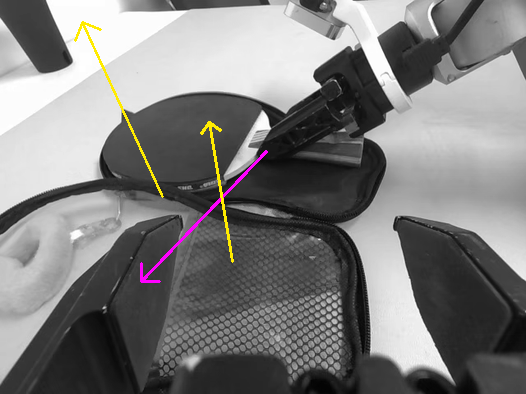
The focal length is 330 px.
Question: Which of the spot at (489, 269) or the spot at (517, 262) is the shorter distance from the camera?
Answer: spot at (489, 269)

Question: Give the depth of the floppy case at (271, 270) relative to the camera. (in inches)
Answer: 8.1

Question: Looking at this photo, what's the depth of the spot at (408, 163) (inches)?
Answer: 10.8

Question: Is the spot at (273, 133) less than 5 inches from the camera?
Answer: Nope.

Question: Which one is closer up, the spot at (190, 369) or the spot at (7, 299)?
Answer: spot at (190, 369)

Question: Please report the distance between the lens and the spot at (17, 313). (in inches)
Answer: 8.3

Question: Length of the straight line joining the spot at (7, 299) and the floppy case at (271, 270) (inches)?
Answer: 6.7

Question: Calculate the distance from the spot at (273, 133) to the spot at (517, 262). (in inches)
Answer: 7.5

